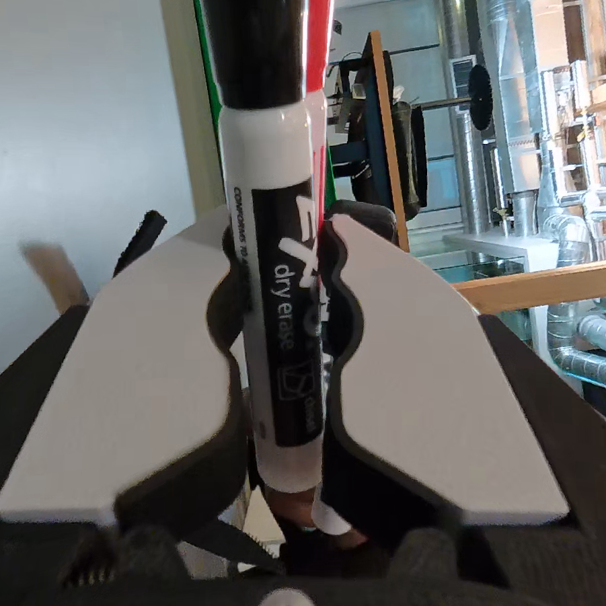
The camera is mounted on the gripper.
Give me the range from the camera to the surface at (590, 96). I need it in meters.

4.240 meters

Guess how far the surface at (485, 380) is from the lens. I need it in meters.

0.083 meters

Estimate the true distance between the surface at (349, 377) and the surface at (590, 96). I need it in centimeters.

503.9 centimeters

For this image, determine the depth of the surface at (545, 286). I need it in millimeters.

3013 millimeters

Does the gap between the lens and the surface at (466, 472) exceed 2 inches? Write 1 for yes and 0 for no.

1

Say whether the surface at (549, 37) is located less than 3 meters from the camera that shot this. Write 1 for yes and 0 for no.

0

